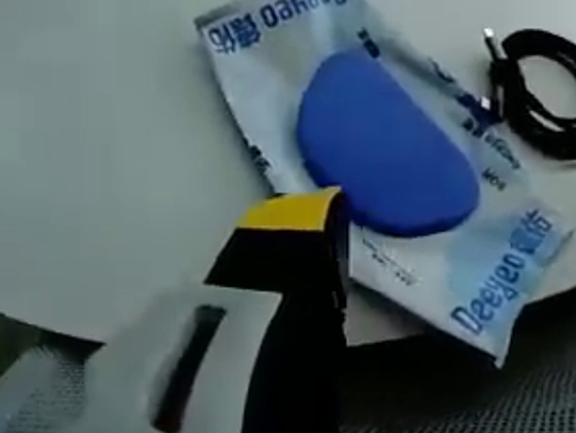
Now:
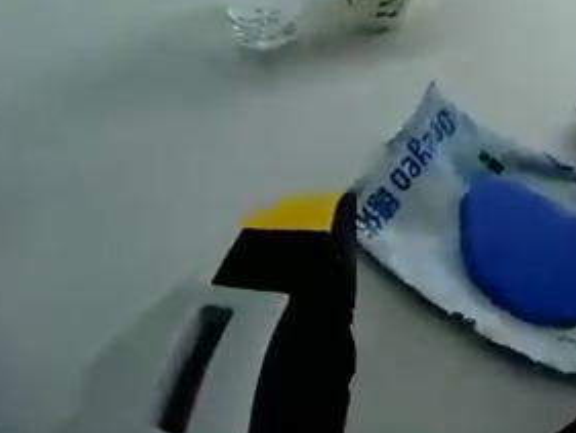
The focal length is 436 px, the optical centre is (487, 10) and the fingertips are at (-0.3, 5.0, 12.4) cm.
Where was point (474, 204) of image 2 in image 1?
[332, 70]
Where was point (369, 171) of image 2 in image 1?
out of view
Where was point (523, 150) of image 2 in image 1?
[406, 45]
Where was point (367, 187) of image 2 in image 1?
[236, 10]
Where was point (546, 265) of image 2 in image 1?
[380, 157]
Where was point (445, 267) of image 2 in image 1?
[276, 113]
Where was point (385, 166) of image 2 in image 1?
[260, 0]
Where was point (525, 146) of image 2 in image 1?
[410, 43]
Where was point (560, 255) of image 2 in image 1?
[404, 159]
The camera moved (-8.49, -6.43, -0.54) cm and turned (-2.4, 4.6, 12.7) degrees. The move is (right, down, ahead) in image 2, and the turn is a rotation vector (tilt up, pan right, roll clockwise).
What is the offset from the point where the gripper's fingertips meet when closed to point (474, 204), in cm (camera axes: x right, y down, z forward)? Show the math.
Match in image 1: (332, 70)
Lens distortion: large, but it mostly cancels out here
Corrected for the turn = (332, 70) rotated by (2.4, -4.6, -12.7) degrees = (308, 90)
Disparity in x = 308 - 474 = -166 px
Pixels from centre = 308 - 487 = -179 px
Depth = (focal length * move right - pixels from centre * move ahead) / disparity = (436 * (-8.49) - (-179) * (-0.54)) / (-166) = (-3701.64 - 96.66) / (-166) = -3798.3 / (-166) = 22.9 cm
Right of the camera ~ -0.8 cm
Down from the camera ~ 10.9 cm
From the fingertips = (right, down, depth) - fingertips = (-0.8, 10.9, 22.9) - (-0.3, 5.0, 12.4) = (-0.5, 5.9, 10.5) cm
Between the fingers? no
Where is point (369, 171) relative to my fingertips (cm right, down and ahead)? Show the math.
Match in image 1: out of view, so can't triangulate
Estimated depth ~ 20.3 cm
Right of the camera ~ -5.9 cm
Down from the camera ~ 8.1 cm
From the fingertips = (right, down, depth) - fingertips = (-5.9, 8.1, 20.3) - (-0.3, 5.0, 12.4) = (-5.6, 3.1, 7.9) cm
Between the fingers? no
